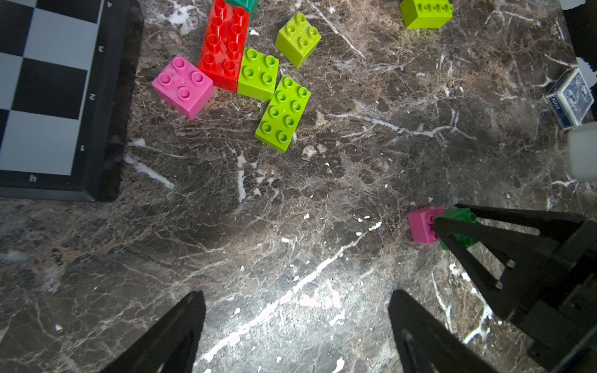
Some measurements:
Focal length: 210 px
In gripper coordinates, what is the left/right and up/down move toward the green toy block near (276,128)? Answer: 15 millimetres to the left, then 42 millimetres up
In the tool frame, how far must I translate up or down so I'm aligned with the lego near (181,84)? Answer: 77 millimetres up
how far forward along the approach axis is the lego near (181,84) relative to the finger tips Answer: 112 millimetres
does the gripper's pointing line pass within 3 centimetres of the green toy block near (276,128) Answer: No
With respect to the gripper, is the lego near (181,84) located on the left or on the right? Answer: Left
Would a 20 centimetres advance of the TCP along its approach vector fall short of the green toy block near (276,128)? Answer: No
